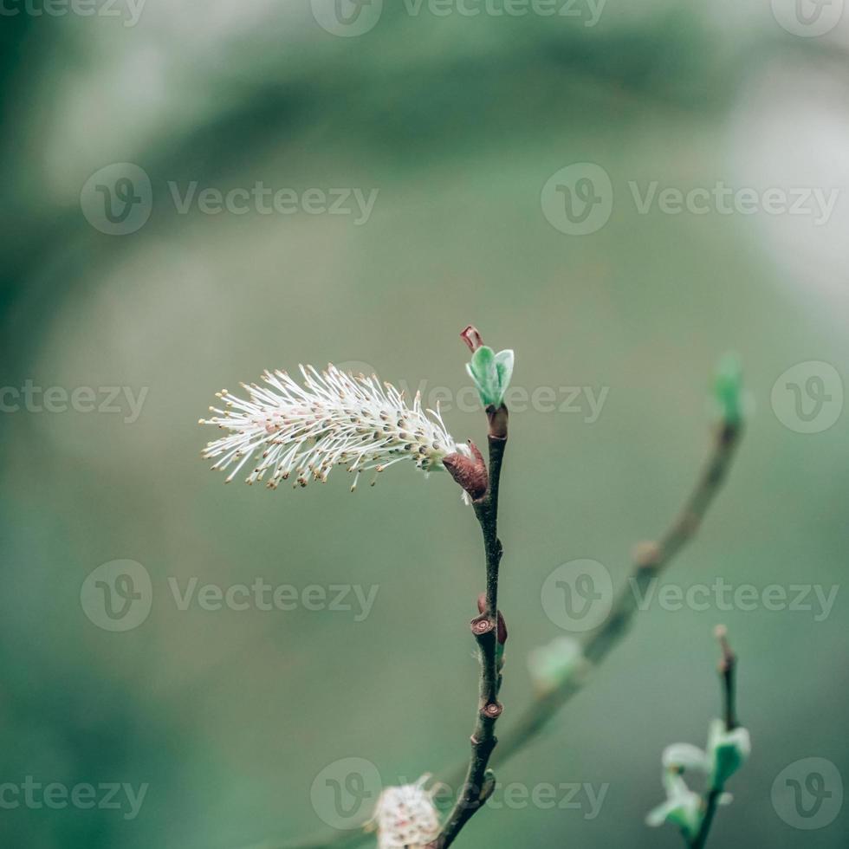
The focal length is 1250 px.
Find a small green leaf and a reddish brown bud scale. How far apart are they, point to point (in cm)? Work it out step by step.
Small green leaf: pixel (729, 388), depth ≈ 21.8 cm
Reddish brown bud scale: pixel (469, 471), depth ≈ 20.0 cm
Difference across the image ≈ 4.8 cm
Depth difference = 21.8 − 20.0 = 1.8 cm
Total distance = √(difference across the image² + depth difference²) = √(4.8² + 1.8²) = 5.1 cm
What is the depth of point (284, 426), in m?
0.22
